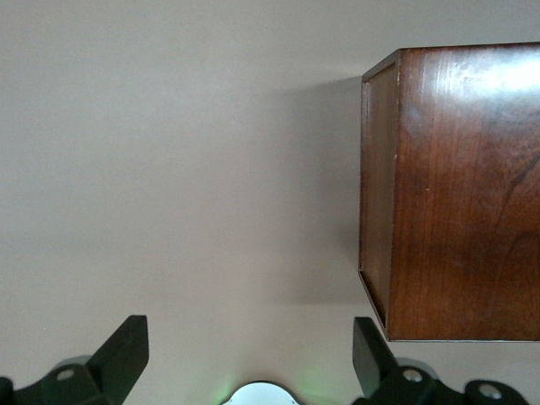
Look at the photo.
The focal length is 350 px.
How far off is the spot at pixel (452, 97) from whoever took this picture?
[1] 0.158 meters
[2] 0.241 meters
[3] 0.368 meters
[3] 0.368 meters
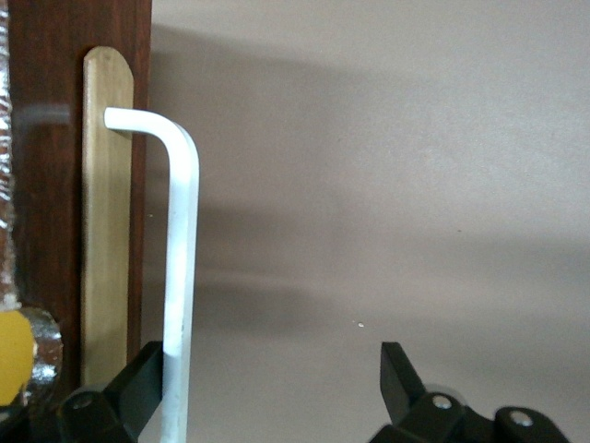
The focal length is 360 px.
How far off is the spot at pixel (559, 149) from whoever took this picture?
[1] 0.559 meters
[2] 0.262 meters
[2] 0.262 meters
